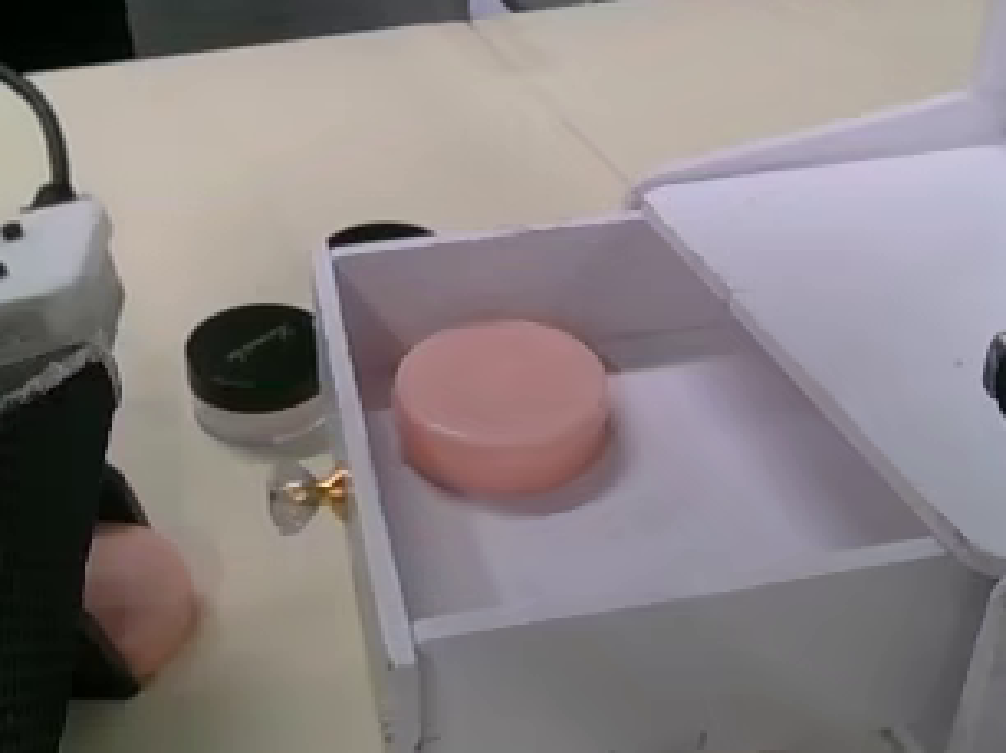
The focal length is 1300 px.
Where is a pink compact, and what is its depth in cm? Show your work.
Pixel: (501, 406)
Opposite edges: (396, 409), (609, 409)
Size in the image = 609 - 396 = 213 px
Real size: about 5.1 cm
Depth = focal length * real size / size in the image = 1300 * 5.1 / 213 = 31.1 cm
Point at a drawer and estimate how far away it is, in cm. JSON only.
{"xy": [728, 596], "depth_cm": 21.8}
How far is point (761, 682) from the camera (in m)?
0.23
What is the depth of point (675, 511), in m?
0.30
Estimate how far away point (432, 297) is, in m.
0.33
